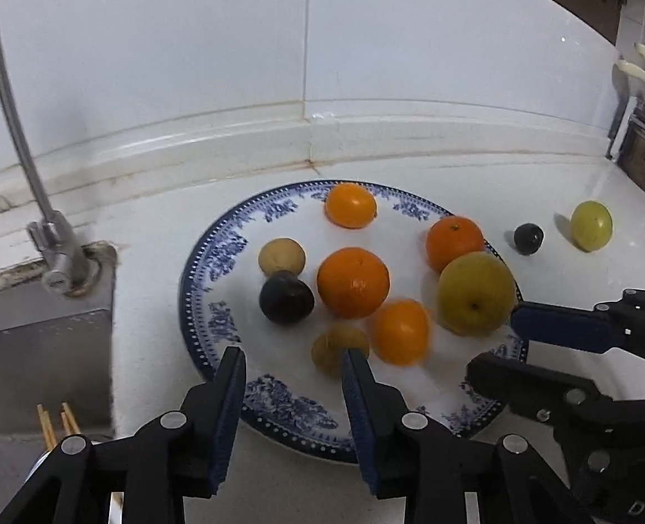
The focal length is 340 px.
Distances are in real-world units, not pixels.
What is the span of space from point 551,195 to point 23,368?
558mm

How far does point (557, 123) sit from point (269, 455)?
61.4cm

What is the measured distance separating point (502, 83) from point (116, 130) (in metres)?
0.45

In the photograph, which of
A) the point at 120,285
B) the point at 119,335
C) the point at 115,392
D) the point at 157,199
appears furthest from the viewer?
the point at 157,199

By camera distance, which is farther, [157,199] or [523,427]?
[157,199]

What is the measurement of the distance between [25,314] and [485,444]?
30.0 centimetres

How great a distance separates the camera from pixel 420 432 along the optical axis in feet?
0.24

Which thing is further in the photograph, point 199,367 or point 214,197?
point 214,197

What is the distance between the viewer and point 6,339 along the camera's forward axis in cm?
17.4

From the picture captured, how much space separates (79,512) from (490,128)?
49.3cm

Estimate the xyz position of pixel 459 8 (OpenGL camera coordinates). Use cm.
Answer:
(15.4, 27.2, -27.3)

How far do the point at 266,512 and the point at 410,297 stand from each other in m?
0.15

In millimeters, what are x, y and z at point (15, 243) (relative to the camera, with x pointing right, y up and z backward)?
(-287, 20, -226)

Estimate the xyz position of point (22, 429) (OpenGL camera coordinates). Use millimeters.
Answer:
(-186, -106, -133)

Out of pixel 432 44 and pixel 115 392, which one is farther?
pixel 432 44

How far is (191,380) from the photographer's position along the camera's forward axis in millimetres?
164

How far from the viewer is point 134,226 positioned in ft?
0.83

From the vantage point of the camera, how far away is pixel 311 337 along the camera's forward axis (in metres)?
0.19

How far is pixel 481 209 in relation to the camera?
1.012 ft

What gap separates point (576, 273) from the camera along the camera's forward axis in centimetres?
25.5

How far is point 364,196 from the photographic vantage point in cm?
24.9

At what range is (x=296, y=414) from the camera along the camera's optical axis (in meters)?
0.15

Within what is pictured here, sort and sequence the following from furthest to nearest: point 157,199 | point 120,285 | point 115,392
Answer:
point 157,199, point 120,285, point 115,392
